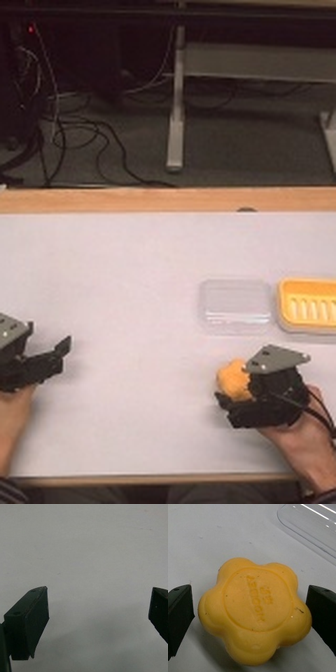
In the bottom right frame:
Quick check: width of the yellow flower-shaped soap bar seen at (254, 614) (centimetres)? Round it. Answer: I'd put it at 6 centimetres.
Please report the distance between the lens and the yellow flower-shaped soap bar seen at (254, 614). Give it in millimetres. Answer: It's 80 millimetres away.
